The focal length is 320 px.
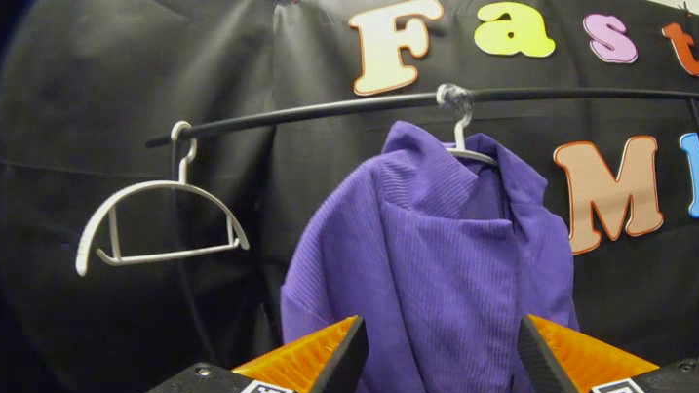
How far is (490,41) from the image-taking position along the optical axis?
63.0cm

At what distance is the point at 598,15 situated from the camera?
545 mm

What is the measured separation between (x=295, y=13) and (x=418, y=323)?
99.1cm

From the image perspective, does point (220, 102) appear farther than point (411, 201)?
Yes

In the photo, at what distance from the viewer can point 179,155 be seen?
361mm

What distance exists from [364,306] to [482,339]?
0.290 ft

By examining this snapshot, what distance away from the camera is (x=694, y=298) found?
400 millimetres

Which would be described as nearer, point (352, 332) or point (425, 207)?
point (352, 332)

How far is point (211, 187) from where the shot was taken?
22.20 inches

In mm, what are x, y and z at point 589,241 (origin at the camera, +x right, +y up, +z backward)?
(499, -122, -515)

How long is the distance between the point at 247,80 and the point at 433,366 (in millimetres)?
721

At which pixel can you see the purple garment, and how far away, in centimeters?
[429,279], 20.9 centimeters

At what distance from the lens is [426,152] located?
244mm

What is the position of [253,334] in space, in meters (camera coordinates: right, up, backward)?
(-0.232, -0.335, -0.608)

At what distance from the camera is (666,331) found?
1.396 feet

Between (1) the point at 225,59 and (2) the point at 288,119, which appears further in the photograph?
(1) the point at 225,59

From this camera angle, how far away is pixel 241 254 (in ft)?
2.083

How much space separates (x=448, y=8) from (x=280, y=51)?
0.489m
